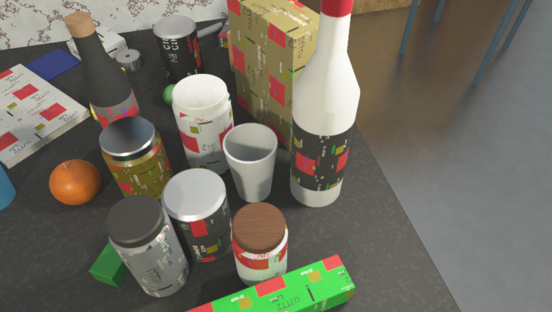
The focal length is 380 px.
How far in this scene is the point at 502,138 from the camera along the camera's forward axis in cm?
154.0

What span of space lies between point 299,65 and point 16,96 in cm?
53.7

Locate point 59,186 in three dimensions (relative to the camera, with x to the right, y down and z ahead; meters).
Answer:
(-0.292, 0.041, 0.518)

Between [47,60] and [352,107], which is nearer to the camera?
[352,107]

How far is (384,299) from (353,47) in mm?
1678

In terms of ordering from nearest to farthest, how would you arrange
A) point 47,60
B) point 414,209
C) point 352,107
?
point 352,107
point 47,60
point 414,209

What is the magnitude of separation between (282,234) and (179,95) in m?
0.229

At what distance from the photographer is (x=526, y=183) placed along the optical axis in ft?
4.578

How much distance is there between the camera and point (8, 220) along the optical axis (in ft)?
1.788

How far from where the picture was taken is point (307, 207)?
555 millimetres

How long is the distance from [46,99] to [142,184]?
319 millimetres

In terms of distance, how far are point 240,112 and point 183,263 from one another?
308mm

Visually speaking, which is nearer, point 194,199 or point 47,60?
point 194,199

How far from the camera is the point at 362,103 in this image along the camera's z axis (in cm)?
168.5

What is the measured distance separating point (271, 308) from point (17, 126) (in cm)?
53.2

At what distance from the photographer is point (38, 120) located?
655mm

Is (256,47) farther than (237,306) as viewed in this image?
Yes

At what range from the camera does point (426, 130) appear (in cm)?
157.2

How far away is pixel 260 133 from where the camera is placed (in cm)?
52.7

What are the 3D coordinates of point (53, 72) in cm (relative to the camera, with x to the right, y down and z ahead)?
(-44.2, -16.6, 76.1)

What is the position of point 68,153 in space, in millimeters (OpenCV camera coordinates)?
(-339, -5, 626)

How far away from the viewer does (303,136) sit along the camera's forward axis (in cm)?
45.5

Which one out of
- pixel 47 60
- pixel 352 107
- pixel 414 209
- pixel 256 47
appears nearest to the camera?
pixel 352 107
